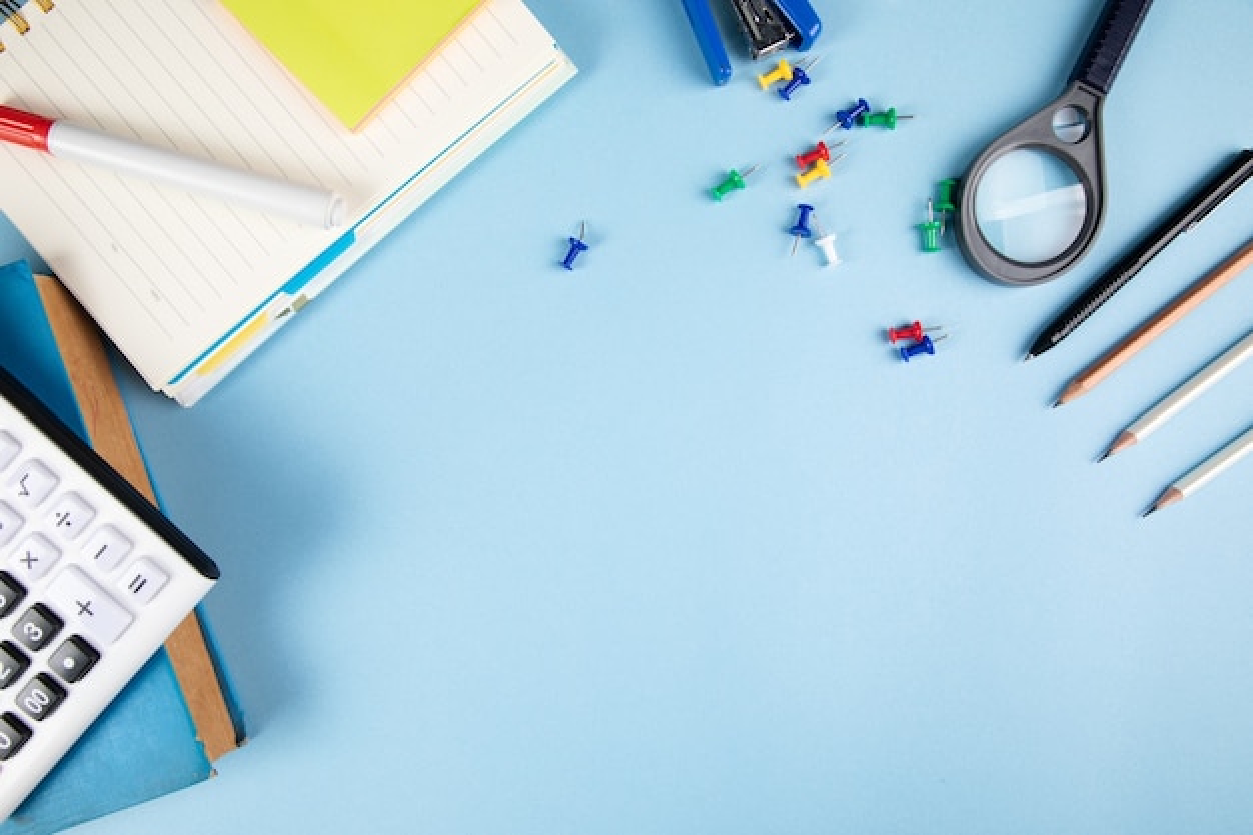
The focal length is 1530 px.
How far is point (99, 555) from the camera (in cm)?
49.6
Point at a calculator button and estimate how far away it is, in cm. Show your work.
Pixel: (89, 605)
Edge pixels: (55, 579), (121, 633)
Span in pixels = √((121 - 55)² + (633 - 579)²) = 85 px
Actual span ≈ 2.8 cm
Distance = focal length · actual span / span in pixels = 1530 · 2.8 / 85 = 50.4 cm
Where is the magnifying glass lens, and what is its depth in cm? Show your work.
Pixel: (1029, 205)
Edge pixels: (1011, 151), (1047, 261)
Span in pixels = √((1047 - 1011)² + (261 - 151)²) = 116 px
Actual span ≈ 4.4 cm
Distance = focal length · actual span / span in pixels = 1530 · 4.4 / 116 = 58.0 cm
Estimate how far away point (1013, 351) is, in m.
0.584
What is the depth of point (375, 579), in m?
0.580
